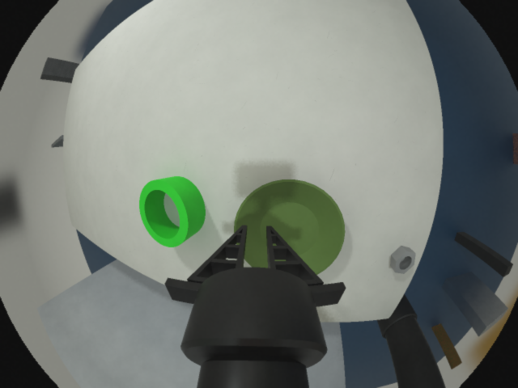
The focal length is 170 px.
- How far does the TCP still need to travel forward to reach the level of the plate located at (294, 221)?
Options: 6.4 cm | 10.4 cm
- 6.4 cm
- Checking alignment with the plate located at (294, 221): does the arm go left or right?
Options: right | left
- right
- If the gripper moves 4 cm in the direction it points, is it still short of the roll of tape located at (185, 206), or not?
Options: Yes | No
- Yes
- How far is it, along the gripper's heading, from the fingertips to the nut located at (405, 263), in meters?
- 0.006 m
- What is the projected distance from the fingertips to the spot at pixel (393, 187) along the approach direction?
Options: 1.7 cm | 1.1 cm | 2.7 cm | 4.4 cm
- 4.4 cm
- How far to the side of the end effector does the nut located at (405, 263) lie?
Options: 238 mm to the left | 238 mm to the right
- 238 mm to the right
